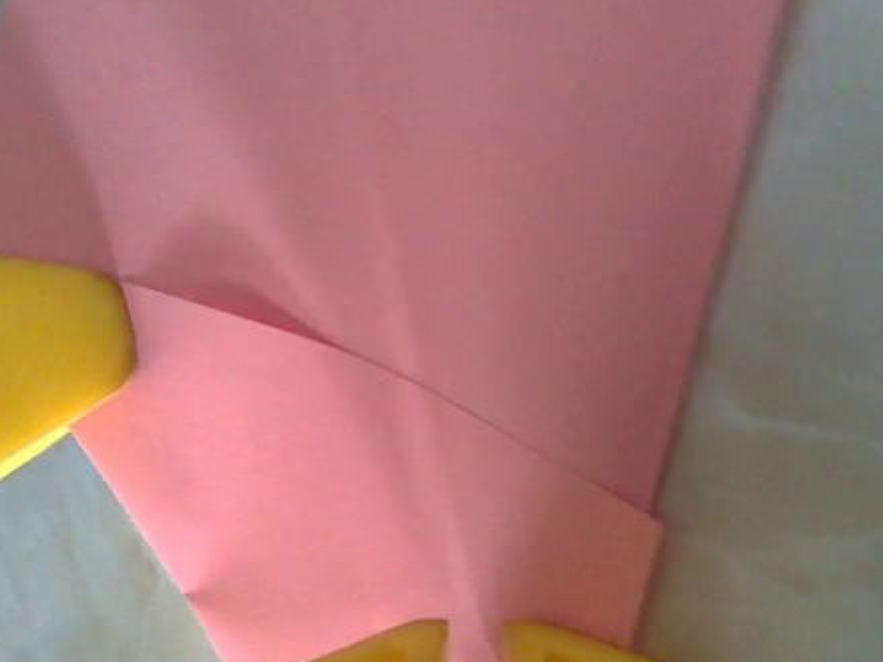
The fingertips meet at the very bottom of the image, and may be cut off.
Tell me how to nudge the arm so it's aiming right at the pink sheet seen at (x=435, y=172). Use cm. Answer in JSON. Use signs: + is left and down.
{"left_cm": 0.5, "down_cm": -5.3}

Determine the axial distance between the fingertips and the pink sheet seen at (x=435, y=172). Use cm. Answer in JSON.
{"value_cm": 2.1}

